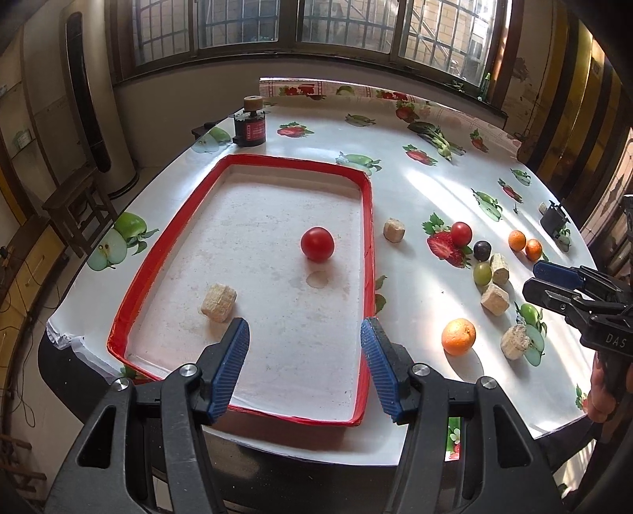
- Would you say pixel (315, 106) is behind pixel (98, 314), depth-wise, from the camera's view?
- Yes
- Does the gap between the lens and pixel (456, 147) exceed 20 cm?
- Yes
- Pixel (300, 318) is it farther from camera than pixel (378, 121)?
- No
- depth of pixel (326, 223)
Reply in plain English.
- Looking through the camera, pixel (326, 223) is about 28.1 cm away.
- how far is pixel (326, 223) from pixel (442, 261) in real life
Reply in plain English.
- A string stretched from pixel (442, 261) to pixel (326, 223) would measure 14.9 cm.
